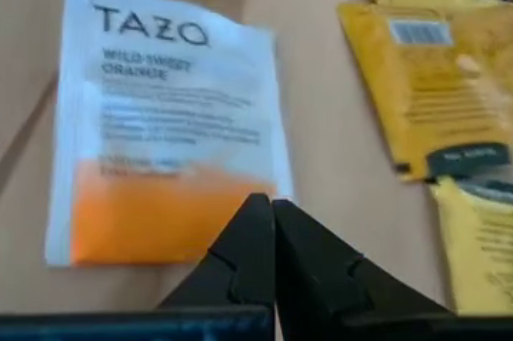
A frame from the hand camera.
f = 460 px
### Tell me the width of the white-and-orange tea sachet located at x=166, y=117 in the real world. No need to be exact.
Somewhere near 7cm.

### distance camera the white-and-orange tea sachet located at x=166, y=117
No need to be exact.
Roughly 13cm from the viewpoint.

